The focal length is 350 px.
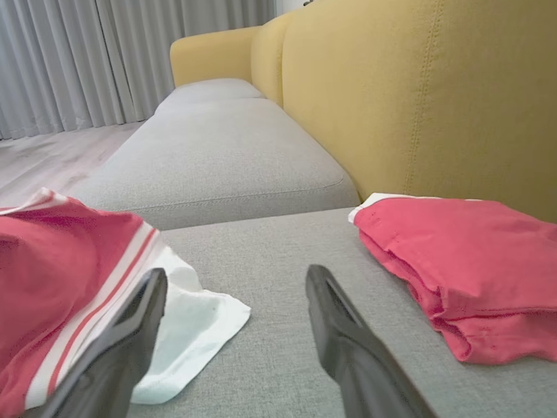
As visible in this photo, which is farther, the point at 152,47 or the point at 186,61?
the point at 152,47

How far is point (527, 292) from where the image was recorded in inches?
8.95

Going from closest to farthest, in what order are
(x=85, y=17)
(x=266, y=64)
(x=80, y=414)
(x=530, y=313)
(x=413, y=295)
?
(x=80, y=414) → (x=530, y=313) → (x=413, y=295) → (x=266, y=64) → (x=85, y=17)

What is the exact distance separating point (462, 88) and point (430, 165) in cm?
10.9

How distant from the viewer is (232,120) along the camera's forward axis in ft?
3.377

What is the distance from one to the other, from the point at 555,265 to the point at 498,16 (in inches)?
14.81

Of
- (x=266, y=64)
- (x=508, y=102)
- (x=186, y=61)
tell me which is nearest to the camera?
(x=508, y=102)

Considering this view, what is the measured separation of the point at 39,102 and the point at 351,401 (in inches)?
161.51

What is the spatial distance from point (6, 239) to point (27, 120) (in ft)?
13.110

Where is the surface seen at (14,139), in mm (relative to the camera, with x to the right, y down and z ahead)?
(-2673, -728, 3261)

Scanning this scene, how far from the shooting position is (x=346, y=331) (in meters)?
0.084

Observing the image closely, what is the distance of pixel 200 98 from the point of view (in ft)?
5.556

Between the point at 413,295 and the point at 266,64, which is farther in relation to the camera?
the point at 266,64

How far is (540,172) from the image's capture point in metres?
0.580

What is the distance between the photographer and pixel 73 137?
9.937 feet

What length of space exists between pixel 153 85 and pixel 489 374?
145.69 inches

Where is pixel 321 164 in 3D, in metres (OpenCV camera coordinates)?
(0.080, -0.082, 0.688)

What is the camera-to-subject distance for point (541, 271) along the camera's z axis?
240mm

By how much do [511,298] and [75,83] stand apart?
389.7 centimetres

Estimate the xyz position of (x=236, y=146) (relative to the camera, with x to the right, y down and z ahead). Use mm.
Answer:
(-92, -134, 760)

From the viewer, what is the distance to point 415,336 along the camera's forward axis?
0.230 m

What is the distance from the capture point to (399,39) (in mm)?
552

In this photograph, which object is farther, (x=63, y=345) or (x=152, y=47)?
(x=152, y=47)
